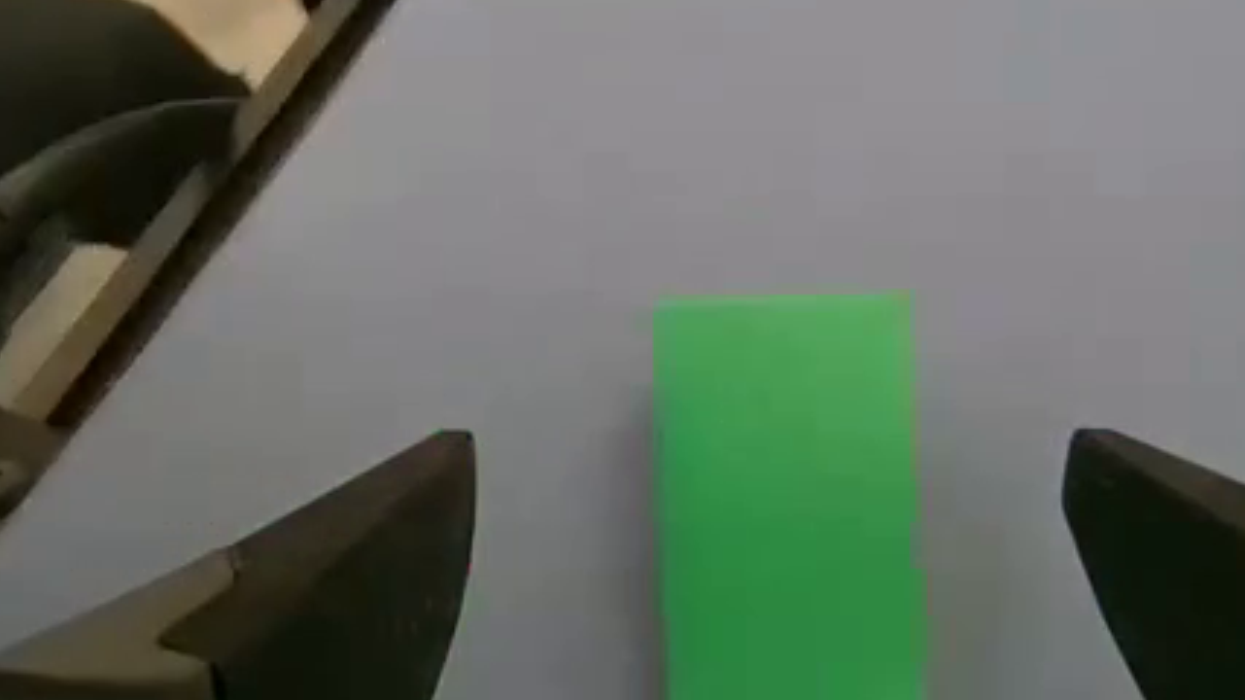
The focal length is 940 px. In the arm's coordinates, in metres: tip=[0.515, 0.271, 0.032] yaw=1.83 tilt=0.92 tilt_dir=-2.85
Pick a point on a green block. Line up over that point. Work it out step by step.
Green block: at (797, 619)
Going straight down, the gripper lands at: (772, 464)
Error right in the picture ≈ 0.002 m
Error up in the picture ≈ -0.017 m
Picture right, in the arm's axes = (cos(yaw), sin(yaw)) = (cos(1.83), sin(1.83)) = (-0.256, 0.967)
Picture up, in the arm's axes = (-sin(yaw), cos(yaw)) = (-0.967, -0.256)
Move = error right · picture right + error up · picture up = 0.002 · (-0.256, 0.967) + (-0.017) · (-0.967, -0.256) = (0.016, 0.006) m
Goal = tip + move = (0.515, 0.271) + (0.016, 0.006) = (0.531, 0.277) m
Length of the move = √(0.016² + 0.006²) = 0.017 m
Lined up already (within 0.02 m)? 0.017 < 0.02, so yes
